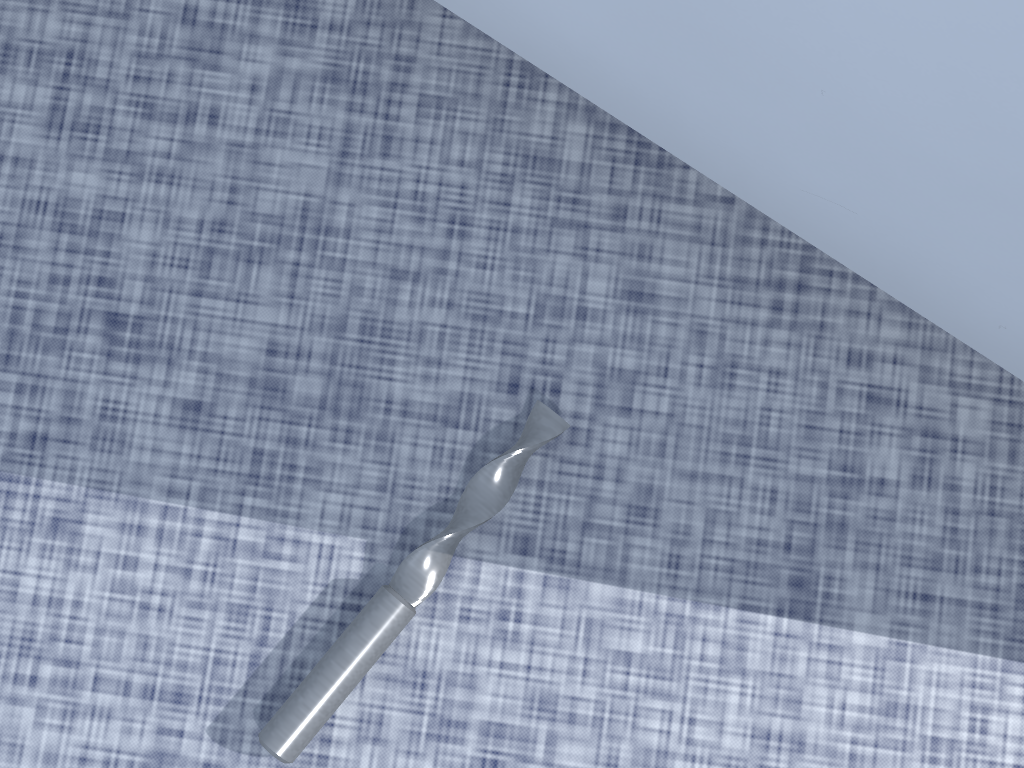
> Could you check if the spot at pixel (536,14) is closer to the camera than 10 centimetres? Return a boolean.
False
> Please compute the straight-line distance between the spot at pixel (757,151) and the spot at pixel (376,718). Round it. Answer in a sentence.
The 3D distance between the spot at pixel (757,151) and the spot at pixel (376,718) comes to 14 centimetres.
> Can you tell how far the spot at pixel (335,648) is from the camera? Round it. Answer in a sentence.
From the lens, the spot at pixel (335,648) is about 29 centimetres away.
> Is the spot at pixel (285,184) less than 60 centimetres from the camera? Return a boolean.
True
> How far back from the lens is the spot at pixel (376,718)? Round it. Answer in a sentence.
Looking through the camera, the spot at pixel (376,718) is about 29 centimetres away.
> Straight-line distance, the spot at pixel (285,184) to the spot at pixel (427,592)? Round it. Answer in a sentence.
Measured in 3D, the distance from the spot at pixel (285,184) to the spot at pixel (427,592) is 9 centimetres.
